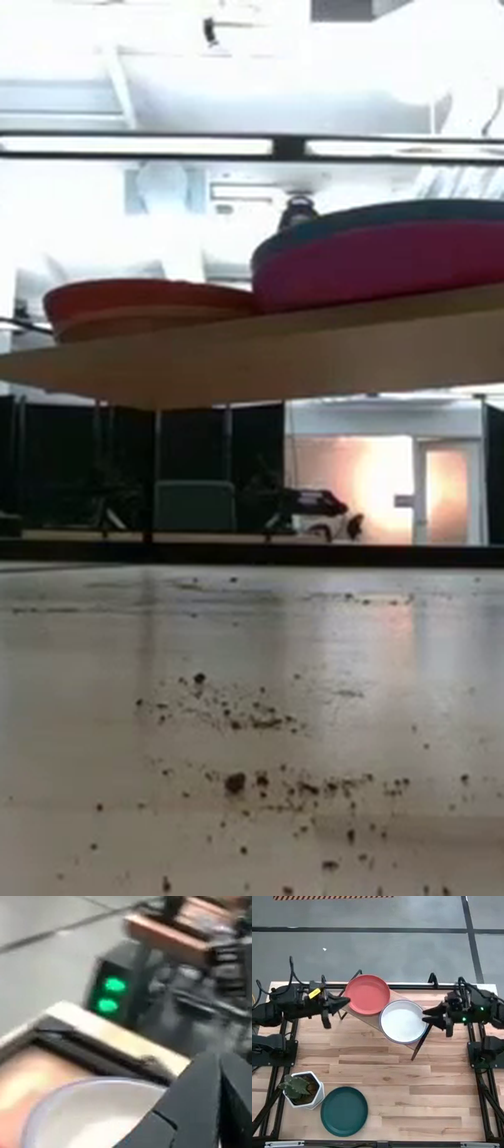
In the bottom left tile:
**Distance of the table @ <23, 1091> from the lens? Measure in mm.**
I'd say 686 millimeters.

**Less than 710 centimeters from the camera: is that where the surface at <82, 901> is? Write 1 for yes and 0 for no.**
1

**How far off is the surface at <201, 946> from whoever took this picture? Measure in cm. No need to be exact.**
The camera is 171 centimeters from the surface at <201, 946>.

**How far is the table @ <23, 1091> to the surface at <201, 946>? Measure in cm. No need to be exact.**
It comes to 117 centimeters.

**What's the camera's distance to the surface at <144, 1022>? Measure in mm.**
Looks like 2541 millimeters.

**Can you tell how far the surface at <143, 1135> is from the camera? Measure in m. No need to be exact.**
It's about 0.07 meters away.

